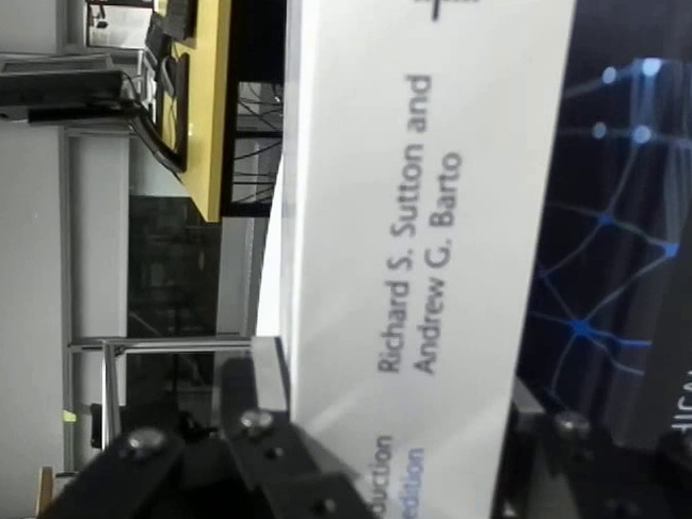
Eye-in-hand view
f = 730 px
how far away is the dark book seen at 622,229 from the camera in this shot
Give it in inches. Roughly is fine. 8 inches.
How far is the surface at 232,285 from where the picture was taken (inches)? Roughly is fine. It's about 178 inches away.
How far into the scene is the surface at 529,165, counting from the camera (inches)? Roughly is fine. It's about 5 inches away.
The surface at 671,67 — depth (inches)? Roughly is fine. It's about 7 inches away.
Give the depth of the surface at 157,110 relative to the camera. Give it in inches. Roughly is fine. Maybe 83 inches.
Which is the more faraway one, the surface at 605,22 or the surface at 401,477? That's the surface at 605,22.
